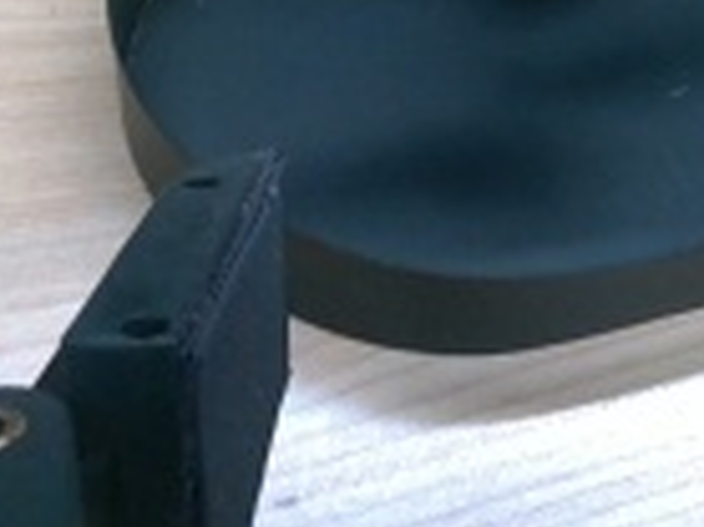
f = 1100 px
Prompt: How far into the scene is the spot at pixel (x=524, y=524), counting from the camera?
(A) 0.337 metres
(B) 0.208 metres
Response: (B) 0.208 metres

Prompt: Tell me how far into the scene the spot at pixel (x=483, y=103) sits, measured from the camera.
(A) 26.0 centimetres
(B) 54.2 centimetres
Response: (A) 26.0 centimetres

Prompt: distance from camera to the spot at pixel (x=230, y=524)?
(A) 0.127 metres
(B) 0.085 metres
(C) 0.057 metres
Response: (B) 0.085 metres

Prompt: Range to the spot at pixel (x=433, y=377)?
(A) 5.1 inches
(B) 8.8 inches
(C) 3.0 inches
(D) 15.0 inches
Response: (B) 8.8 inches

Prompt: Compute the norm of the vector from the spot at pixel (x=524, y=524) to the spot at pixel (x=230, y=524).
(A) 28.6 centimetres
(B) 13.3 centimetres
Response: (B) 13.3 centimetres

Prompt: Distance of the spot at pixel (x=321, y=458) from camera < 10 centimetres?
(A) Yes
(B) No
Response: (B) No

